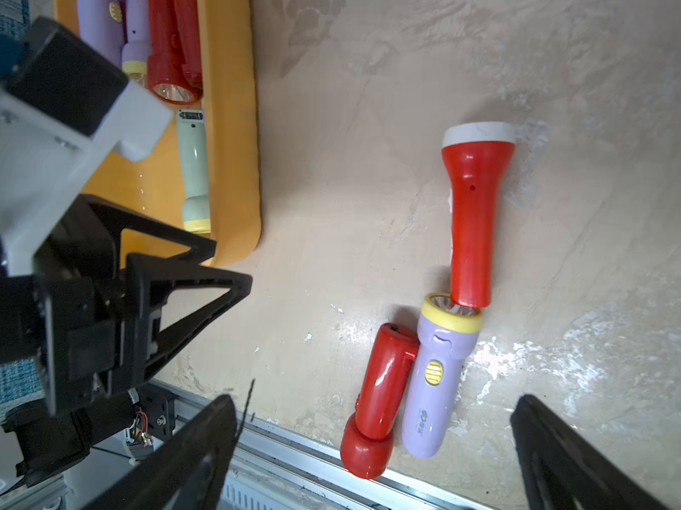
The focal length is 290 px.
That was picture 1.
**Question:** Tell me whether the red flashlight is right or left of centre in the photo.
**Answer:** right

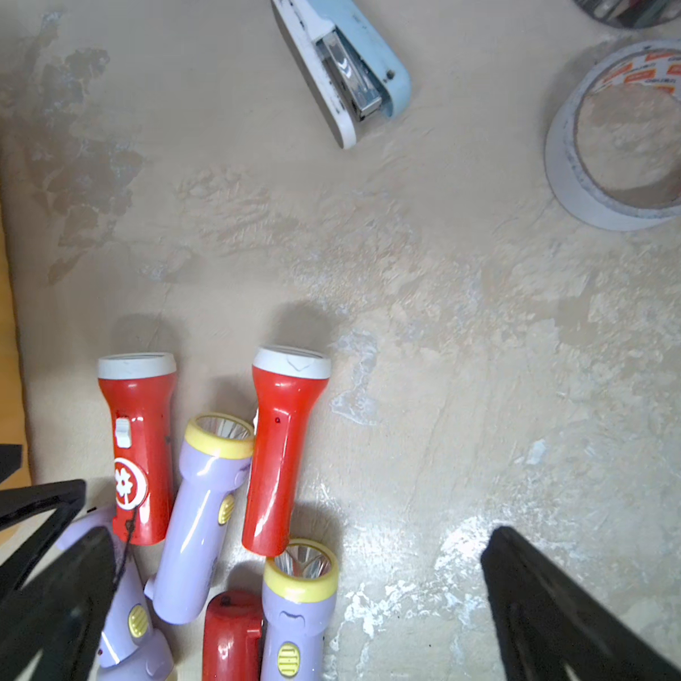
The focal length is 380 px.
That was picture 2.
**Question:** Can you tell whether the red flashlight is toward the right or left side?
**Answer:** left

